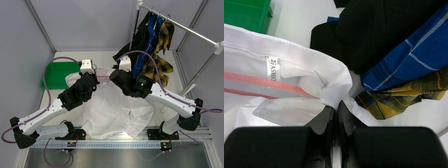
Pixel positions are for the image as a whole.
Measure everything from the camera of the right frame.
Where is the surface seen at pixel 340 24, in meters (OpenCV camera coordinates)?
(0.008, -0.152, 0.341)

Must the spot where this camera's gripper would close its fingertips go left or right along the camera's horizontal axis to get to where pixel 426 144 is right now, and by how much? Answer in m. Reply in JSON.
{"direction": "right", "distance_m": 0.023}

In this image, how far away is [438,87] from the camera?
15.7 cm

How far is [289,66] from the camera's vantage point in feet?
0.553

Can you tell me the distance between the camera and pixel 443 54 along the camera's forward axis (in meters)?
0.140

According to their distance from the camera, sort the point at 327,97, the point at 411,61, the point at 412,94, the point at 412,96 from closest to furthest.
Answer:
the point at 327,97 < the point at 411,61 < the point at 412,94 < the point at 412,96

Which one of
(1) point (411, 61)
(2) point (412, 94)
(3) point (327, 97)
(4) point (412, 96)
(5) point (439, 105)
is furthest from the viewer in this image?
(5) point (439, 105)

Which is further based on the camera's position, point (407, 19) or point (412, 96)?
point (412, 96)

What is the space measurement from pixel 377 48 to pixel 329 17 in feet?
0.884

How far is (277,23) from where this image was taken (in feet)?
1.585

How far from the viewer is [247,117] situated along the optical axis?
16.27 inches

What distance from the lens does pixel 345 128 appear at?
0.253 feet

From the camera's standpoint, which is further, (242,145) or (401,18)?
(401,18)

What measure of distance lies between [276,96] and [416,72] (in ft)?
0.620

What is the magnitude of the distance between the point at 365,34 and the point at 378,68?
0.218ft

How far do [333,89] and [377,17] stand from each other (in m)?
0.142

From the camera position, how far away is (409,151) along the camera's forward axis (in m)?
0.031

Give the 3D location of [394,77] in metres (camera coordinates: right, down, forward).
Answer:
(0.085, -0.012, 0.203)

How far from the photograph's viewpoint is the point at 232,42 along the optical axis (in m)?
0.153

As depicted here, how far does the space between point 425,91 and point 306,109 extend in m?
0.161

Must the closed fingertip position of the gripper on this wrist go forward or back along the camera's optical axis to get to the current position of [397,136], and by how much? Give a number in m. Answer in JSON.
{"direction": "back", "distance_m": 0.116}

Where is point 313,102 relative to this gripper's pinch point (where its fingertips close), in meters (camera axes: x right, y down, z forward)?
(-0.030, 0.003, 0.030)

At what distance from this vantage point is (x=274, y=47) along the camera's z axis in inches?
6.15

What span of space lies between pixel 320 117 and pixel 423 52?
0.136 meters

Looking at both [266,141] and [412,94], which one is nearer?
[266,141]

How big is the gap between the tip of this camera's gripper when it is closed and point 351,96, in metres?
0.308

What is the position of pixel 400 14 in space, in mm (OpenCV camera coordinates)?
(80, -91, 174)
